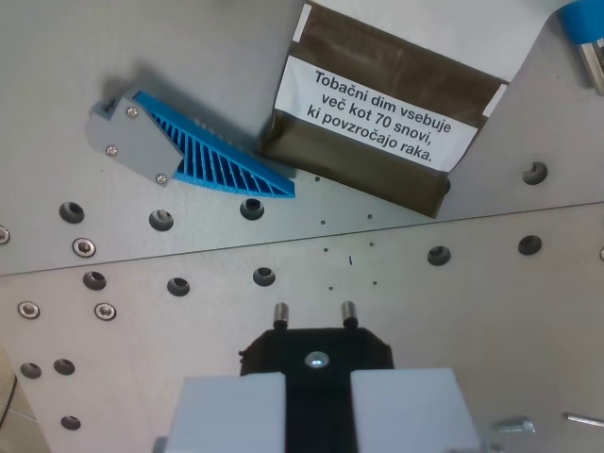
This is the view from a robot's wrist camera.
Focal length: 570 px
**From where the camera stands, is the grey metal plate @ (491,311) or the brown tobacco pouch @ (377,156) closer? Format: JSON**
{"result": "brown tobacco pouch"}

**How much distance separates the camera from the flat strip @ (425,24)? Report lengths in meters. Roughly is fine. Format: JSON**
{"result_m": 0.37}

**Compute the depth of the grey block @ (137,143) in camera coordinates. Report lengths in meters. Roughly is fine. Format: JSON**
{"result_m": 0.37}

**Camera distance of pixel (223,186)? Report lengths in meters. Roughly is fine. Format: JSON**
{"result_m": 0.39}

